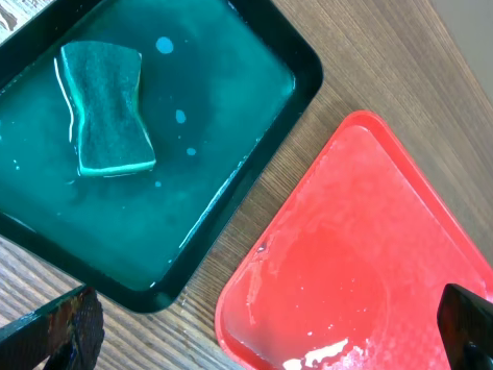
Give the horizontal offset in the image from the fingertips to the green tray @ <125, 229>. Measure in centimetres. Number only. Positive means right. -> -11.4
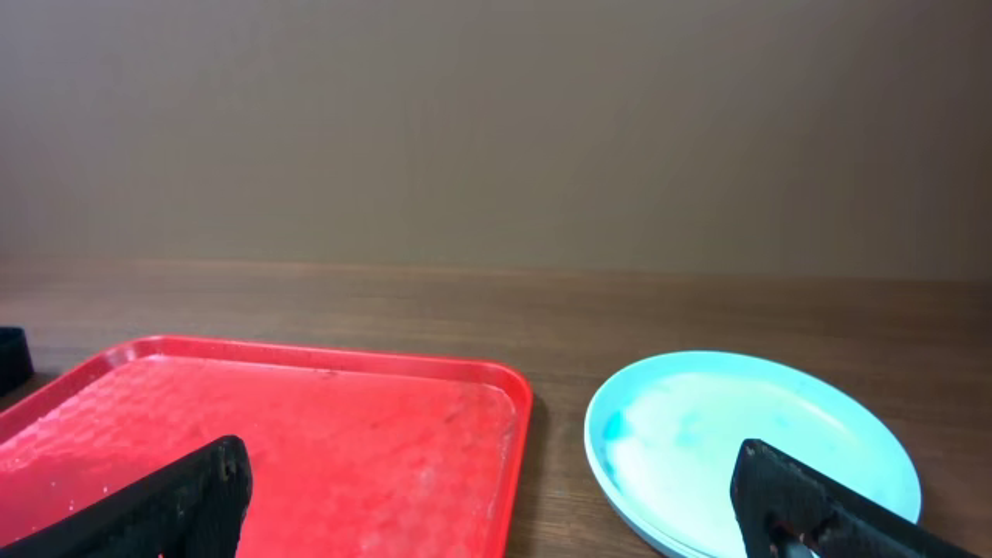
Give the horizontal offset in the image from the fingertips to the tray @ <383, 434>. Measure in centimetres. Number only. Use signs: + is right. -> -8.1
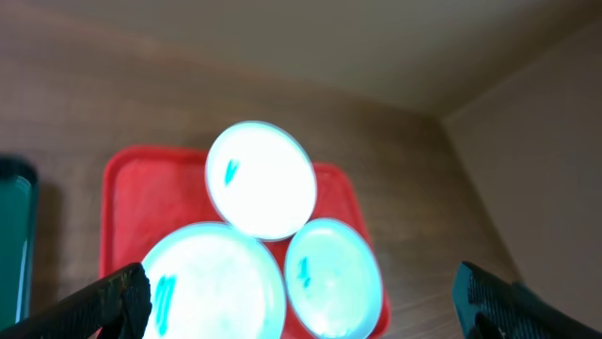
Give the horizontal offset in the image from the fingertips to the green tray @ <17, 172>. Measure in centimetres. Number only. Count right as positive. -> -29.6
